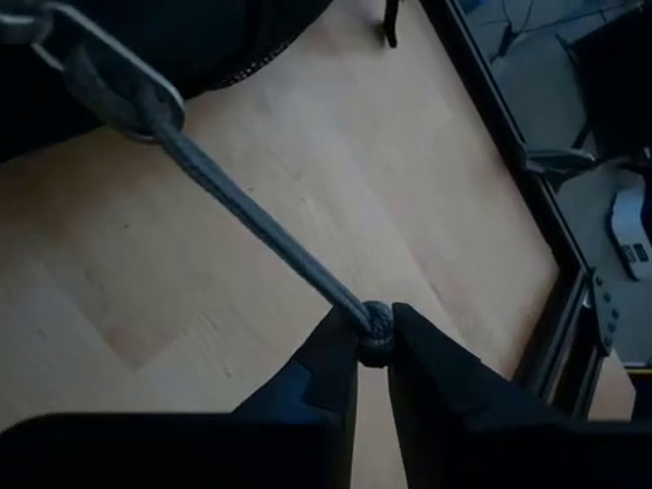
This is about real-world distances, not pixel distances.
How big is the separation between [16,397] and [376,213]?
197mm

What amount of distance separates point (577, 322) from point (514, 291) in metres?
0.08

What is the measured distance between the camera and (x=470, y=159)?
1.156ft

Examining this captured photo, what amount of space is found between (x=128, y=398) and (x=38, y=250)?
0.210 feet

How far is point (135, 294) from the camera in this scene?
0.18 m

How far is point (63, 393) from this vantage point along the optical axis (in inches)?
6.12

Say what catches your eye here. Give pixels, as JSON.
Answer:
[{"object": "grey zipper cord", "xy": [260, 223]}]

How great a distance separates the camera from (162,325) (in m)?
0.18

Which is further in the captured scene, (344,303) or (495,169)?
(495,169)

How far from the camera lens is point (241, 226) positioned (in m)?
0.21

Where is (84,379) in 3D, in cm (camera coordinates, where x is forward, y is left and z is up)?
(16.0, 8.8, -4.9)

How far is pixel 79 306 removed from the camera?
0.16 m

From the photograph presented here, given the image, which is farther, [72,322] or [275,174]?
[275,174]

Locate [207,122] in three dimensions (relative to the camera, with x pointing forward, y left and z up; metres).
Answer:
(0.213, 0.057, 0.059)

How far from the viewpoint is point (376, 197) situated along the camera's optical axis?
27.5 centimetres

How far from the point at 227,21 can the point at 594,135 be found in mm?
3383

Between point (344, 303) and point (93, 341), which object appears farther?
point (93, 341)

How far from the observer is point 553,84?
2770 millimetres
